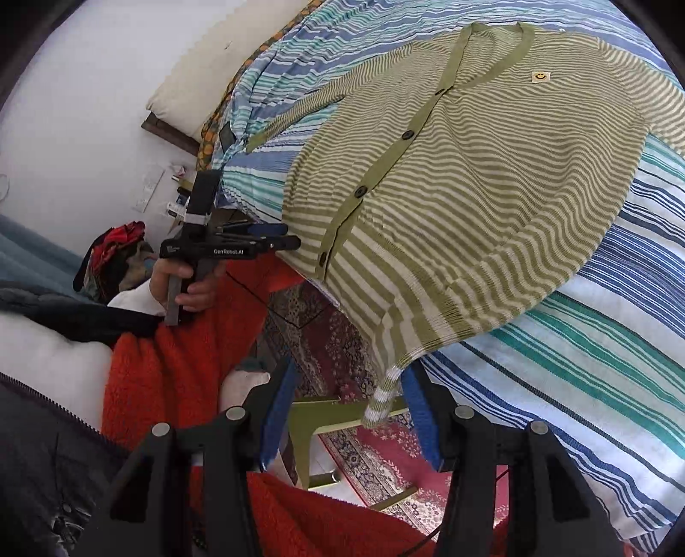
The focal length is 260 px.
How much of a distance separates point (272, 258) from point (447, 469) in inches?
24.29

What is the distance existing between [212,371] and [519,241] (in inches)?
13.15

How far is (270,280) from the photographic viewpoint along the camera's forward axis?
0.625 metres

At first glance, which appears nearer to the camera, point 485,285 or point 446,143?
point 485,285

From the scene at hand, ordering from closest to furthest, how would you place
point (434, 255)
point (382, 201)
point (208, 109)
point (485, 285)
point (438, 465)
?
1. point (438, 465)
2. point (485, 285)
3. point (434, 255)
4. point (382, 201)
5. point (208, 109)

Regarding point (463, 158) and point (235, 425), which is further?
point (463, 158)

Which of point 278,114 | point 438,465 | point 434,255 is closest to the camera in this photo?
point 438,465

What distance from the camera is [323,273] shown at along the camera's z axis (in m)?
0.260

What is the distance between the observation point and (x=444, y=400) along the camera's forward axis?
0.271 ft

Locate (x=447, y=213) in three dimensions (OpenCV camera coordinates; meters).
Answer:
(0.073, -0.058, 0.174)

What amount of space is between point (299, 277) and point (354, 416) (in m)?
0.410

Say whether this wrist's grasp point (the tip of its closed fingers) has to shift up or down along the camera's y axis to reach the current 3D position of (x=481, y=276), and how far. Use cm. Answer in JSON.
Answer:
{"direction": "up", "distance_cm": 4.7}

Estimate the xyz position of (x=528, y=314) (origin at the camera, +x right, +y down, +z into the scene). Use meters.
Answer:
(0.102, 0.011, 0.121)

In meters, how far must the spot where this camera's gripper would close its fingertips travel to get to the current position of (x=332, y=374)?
0.747

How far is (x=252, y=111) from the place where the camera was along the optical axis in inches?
28.56

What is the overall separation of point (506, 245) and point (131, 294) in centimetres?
46.2

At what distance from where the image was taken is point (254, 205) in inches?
18.40

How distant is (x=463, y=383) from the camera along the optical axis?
134 mm

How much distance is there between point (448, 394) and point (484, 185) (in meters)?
0.152

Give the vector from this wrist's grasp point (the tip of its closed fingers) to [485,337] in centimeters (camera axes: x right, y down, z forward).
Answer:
(7.6, -1.2, 0.2)

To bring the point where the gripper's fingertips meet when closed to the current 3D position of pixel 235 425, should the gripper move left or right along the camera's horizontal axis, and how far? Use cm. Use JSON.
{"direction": "left", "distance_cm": 3.4}

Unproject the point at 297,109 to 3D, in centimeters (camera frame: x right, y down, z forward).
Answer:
(-12.3, -47.2, 54.7)

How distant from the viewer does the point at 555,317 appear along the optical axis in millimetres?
111

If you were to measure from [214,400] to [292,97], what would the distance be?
804 millimetres

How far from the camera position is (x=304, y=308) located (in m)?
1.023

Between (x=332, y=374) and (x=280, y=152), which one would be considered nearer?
(x=280, y=152)

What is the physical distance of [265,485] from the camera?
0.145m
